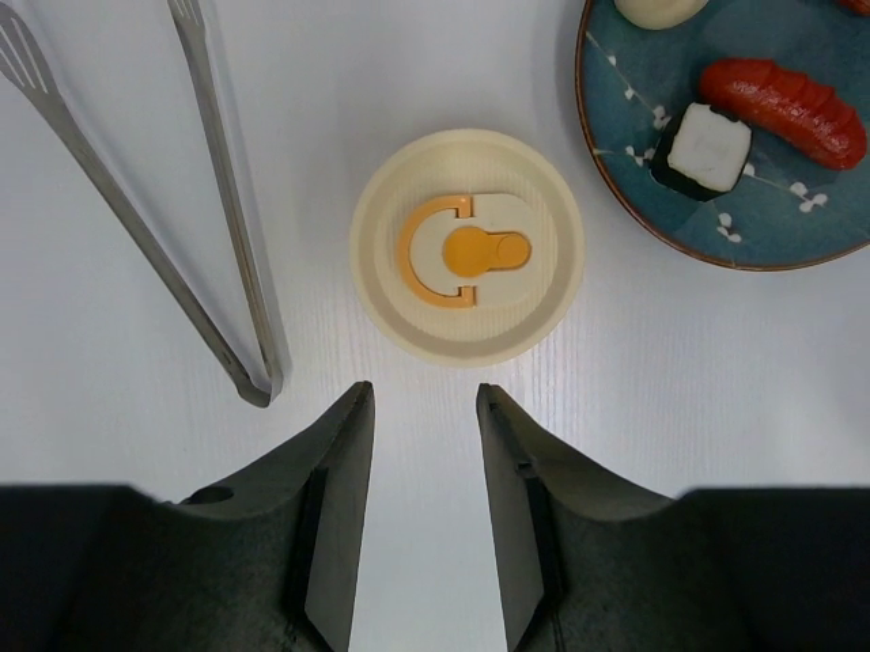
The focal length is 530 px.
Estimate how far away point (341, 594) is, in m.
0.10
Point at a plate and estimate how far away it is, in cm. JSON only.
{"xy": [816, 231], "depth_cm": 28.9}
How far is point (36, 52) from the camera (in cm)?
30.6
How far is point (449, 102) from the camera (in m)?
0.30
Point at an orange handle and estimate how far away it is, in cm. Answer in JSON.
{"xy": [404, 242], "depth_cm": 25.8}
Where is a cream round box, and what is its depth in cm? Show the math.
Pixel: (544, 204)
Endpoints: (466, 129), (466, 364)
Size in pixels = 364 - 129 = 235 px
True size: about 11.4 cm
Distance = focal length * true size / size in pixels = 530 * 11.4 / 235 = 25.7 cm
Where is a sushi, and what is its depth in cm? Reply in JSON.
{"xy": [707, 147], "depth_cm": 27.2}
